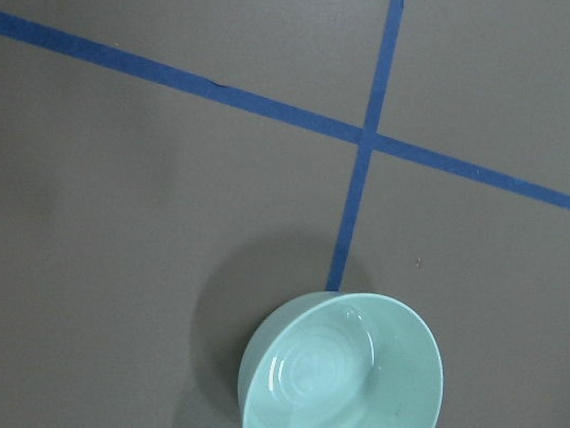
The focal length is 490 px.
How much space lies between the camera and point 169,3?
245 mm

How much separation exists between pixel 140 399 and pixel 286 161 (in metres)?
0.15

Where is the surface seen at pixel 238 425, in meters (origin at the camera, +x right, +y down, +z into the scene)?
(-0.027, 0.122, 0.286)

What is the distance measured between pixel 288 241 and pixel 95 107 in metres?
0.12

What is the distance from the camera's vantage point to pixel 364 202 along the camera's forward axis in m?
0.30

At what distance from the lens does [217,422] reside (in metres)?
0.28

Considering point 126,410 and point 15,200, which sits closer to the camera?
point 15,200

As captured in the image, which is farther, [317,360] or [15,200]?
[317,360]

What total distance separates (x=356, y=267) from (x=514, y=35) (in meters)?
0.19

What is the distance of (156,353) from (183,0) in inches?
7.24

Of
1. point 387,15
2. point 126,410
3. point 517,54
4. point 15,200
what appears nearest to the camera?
point 15,200

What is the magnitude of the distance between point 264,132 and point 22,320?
0.508 ft

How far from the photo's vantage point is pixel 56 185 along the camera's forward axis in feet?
0.78

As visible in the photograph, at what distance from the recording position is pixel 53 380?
0.808 feet

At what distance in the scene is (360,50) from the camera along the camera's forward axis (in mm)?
287

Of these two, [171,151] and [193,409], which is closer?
[171,151]

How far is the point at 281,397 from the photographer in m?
0.29

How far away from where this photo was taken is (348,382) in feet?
1.00

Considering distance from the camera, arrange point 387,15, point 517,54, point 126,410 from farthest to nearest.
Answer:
point 517,54 > point 387,15 > point 126,410

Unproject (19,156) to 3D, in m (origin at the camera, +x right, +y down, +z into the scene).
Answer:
(-0.124, -0.027, 0.229)

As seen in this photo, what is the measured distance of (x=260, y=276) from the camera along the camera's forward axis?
280 millimetres

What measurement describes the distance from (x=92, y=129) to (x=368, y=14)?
6.59 inches

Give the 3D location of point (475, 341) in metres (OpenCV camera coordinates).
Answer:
(0.132, 0.089, 0.346)
